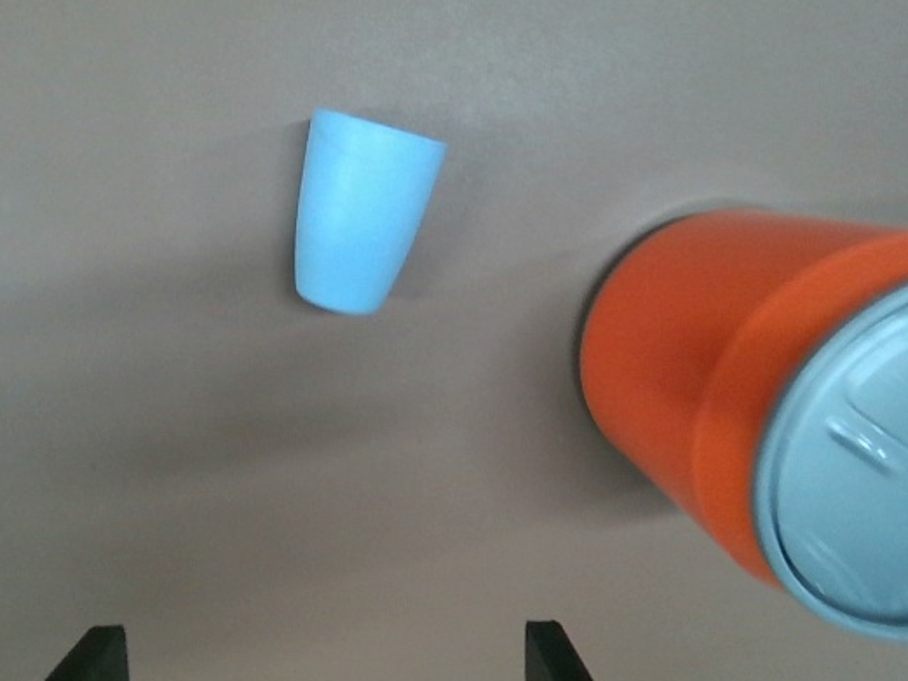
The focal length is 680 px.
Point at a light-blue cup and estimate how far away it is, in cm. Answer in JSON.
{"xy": [370, 175], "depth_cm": 36.0}
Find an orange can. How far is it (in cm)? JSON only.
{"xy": [748, 337], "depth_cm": 28.4}
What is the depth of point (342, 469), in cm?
47.8
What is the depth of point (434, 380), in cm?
46.1
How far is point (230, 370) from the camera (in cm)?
45.3
